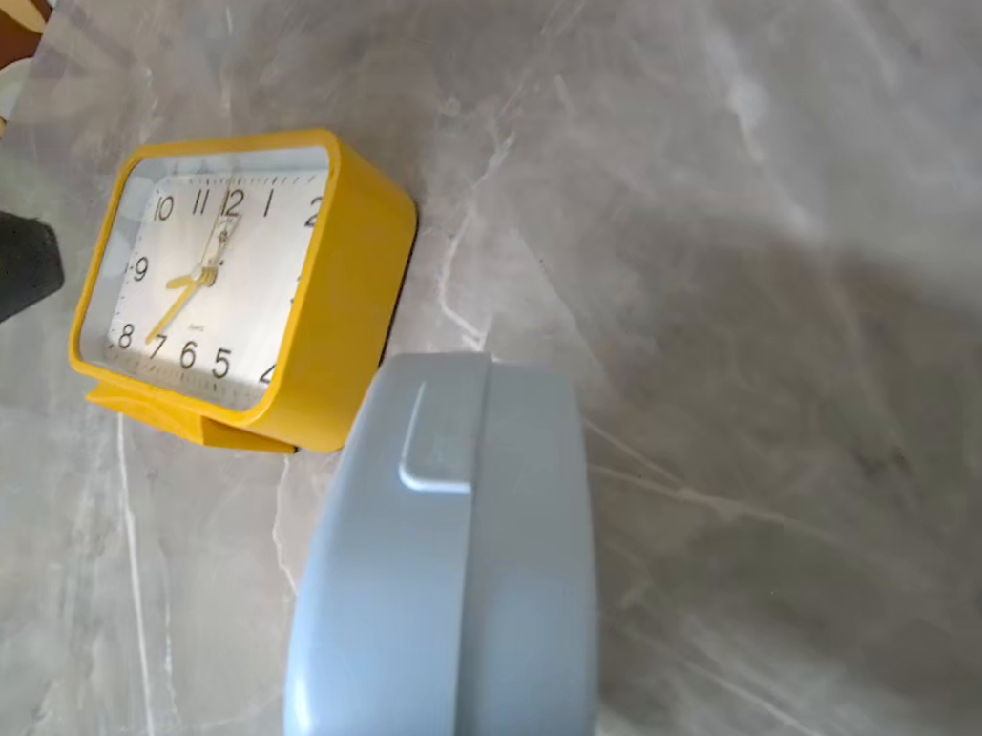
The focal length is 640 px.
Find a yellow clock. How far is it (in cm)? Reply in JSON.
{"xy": [257, 233], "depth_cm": 24.4}
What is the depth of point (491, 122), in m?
0.227
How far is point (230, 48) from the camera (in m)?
0.338
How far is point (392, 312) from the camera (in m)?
0.236
